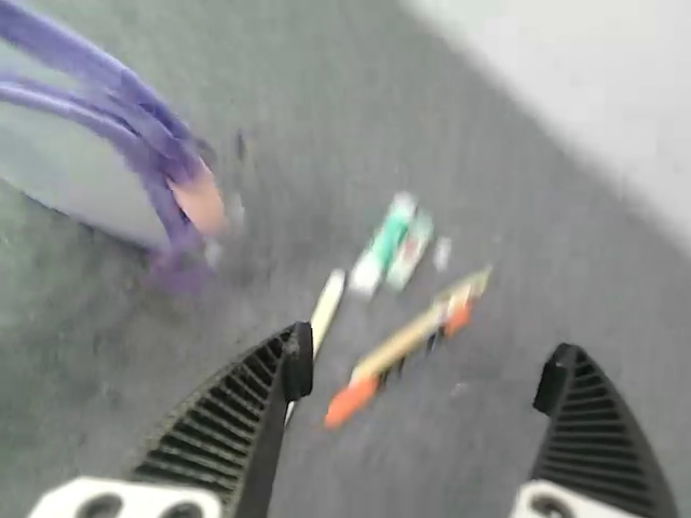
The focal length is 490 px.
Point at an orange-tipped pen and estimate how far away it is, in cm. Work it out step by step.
Location: (358, 393)
Edges: (324, 420), (377, 379)
Apparent size = √((377 - 324)² + (420 - 379)²) = 67 px
True size ≈ 4.7 cm
Distance = focal length · true size / apparent size = 490 · 4.7 / 67 = 34.4 cm
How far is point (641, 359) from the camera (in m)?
0.409
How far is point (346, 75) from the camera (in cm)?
41.6
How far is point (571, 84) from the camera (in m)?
0.430
